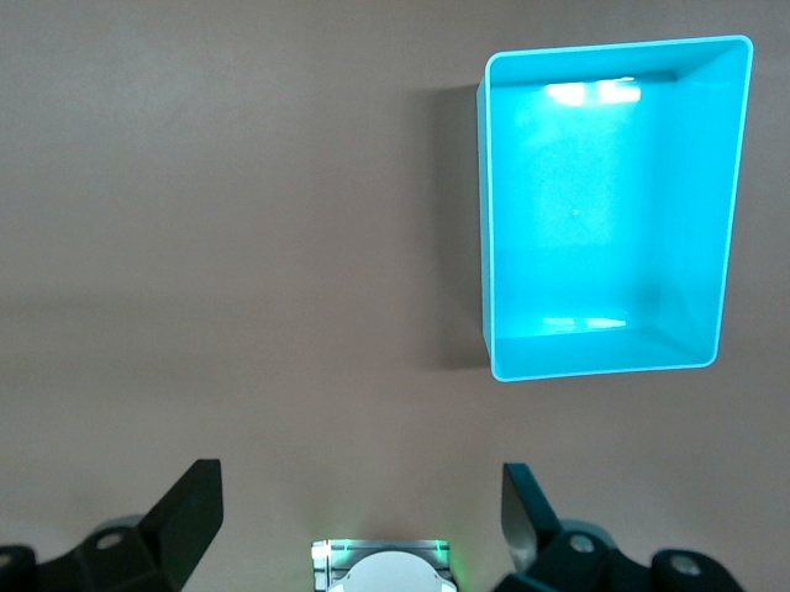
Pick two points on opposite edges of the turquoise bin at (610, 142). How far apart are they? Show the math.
Real span ~ 32.5 cm
Edges: (614, 45), (622, 372)
Span in the image = sqrt((622 - 614)**2 + (372 - 45)**2) = 327 px
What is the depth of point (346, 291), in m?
0.58
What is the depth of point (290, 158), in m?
0.54
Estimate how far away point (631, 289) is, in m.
0.59
